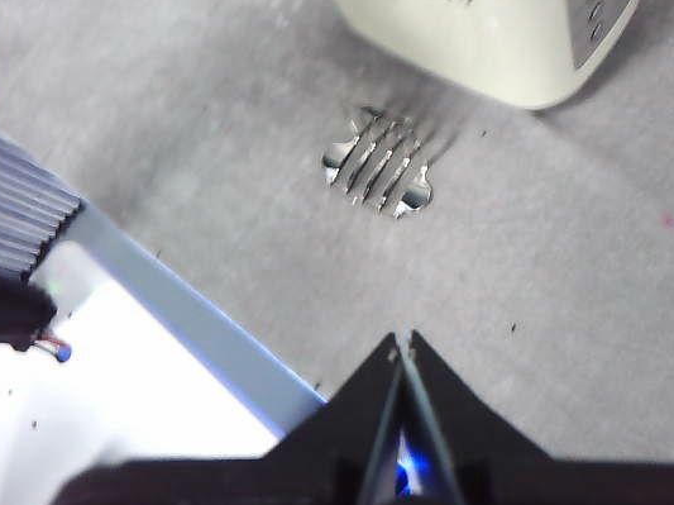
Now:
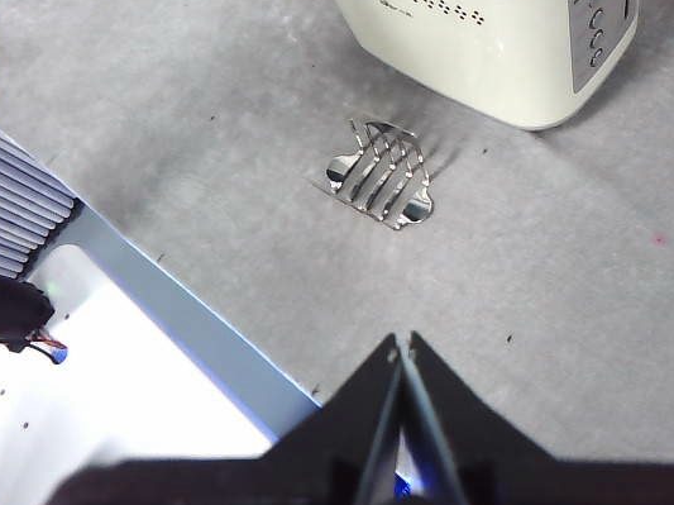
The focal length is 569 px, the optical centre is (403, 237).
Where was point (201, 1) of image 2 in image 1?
out of view
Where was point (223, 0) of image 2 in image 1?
out of view
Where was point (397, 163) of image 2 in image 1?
[394, 149]
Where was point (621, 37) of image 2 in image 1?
[623, 7]
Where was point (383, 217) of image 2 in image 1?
[382, 205]
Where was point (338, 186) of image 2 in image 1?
[334, 175]
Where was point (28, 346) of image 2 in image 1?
[33, 345]
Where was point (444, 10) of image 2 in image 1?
out of view
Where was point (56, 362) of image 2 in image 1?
[60, 361]
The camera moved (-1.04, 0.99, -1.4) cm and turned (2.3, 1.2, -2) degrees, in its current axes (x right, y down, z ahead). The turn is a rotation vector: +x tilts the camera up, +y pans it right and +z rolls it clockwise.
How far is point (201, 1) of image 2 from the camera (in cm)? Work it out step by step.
In image 1: out of view, so can't triangulate
Depth ≈ 69.5 cm
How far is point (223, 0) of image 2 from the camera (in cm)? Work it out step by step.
In image 1: out of view, so can't triangulate
Depth ≈ 68.4 cm
